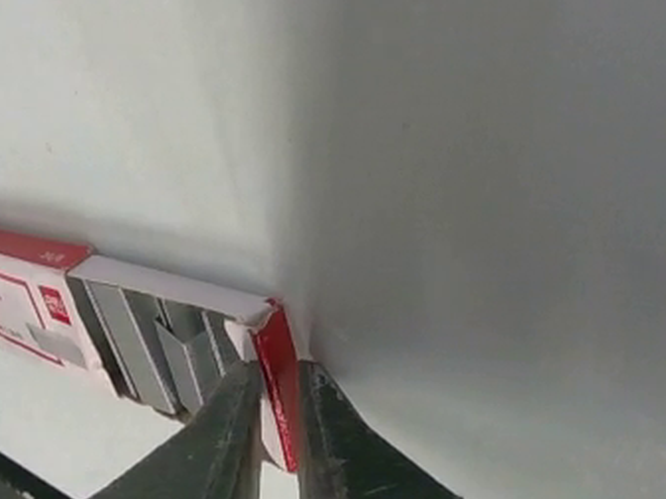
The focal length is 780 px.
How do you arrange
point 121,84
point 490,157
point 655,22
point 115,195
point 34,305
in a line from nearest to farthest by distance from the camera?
point 655,22, point 490,157, point 121,84, point 115,195, point 34,305

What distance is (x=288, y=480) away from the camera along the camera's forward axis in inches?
7.10

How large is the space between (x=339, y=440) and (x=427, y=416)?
0.130ft

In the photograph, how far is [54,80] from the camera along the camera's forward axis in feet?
0.511

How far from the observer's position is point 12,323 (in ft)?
0.688

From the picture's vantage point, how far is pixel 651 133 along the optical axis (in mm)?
86

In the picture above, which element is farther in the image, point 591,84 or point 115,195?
point 115,195

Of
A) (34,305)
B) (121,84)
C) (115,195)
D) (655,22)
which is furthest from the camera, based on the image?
(34,305)

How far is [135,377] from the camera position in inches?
7.15

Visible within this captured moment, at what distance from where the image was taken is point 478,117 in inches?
3.90

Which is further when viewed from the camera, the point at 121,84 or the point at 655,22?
the point at 121,84

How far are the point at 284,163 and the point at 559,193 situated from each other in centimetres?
4.6

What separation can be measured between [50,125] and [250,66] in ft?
0.221

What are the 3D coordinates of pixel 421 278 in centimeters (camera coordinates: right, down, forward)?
(1.3, 0.4, 11.9)

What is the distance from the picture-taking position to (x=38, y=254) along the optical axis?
0.607ft

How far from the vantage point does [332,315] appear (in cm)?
13.7

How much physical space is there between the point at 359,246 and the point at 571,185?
1.50 inches

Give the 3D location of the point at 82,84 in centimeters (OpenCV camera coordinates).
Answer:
(-4.9, -3.2, 15.0)

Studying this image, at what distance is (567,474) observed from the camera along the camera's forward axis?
0.120 m

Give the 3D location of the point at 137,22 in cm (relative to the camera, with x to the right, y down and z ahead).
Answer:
(-3.3, -3.8, 13.1)

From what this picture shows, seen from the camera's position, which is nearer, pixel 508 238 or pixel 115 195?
pixel 508 238

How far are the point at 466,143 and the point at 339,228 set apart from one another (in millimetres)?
30
